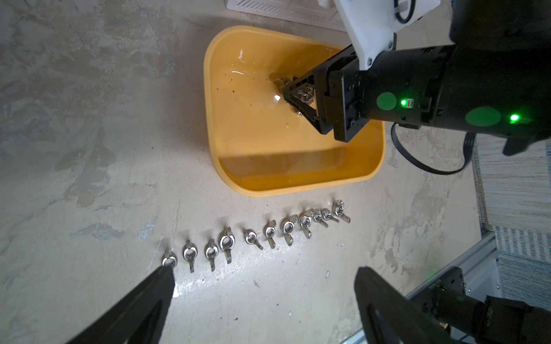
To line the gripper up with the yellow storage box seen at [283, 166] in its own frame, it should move 2.4 centimeters right and 3.7 centimeters down.
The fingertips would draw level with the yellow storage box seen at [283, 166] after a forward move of 18.5 centimeters.
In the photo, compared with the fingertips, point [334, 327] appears lower.
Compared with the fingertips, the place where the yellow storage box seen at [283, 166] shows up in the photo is higher.
